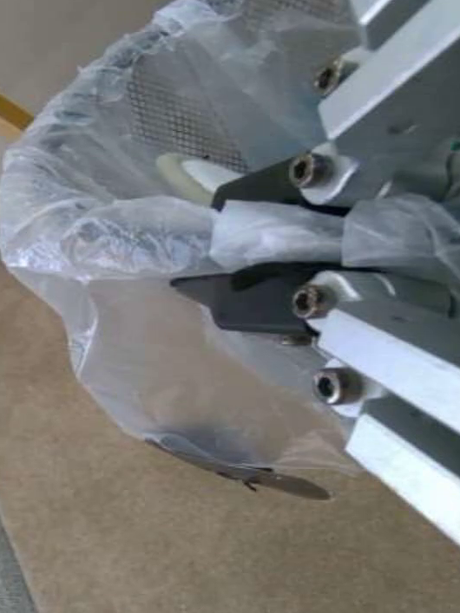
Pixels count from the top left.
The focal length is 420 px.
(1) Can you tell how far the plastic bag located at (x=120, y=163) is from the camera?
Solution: Its depth is about 177 mm.
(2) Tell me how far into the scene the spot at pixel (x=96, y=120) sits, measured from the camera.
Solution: Roughly 178 mm from the viewpoint.
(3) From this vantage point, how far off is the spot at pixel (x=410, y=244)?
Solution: The spot at pixel (x=410, y=244) sits about 94 mm away.
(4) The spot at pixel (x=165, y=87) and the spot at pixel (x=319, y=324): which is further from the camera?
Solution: The spot at pixel (x=165, y=87), by depth.
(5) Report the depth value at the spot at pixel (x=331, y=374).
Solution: Roughly 92 mm.
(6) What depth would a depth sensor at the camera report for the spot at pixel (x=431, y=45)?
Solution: I'd say 64 mm.
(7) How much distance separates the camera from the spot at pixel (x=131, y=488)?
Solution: Close to 610 mm.
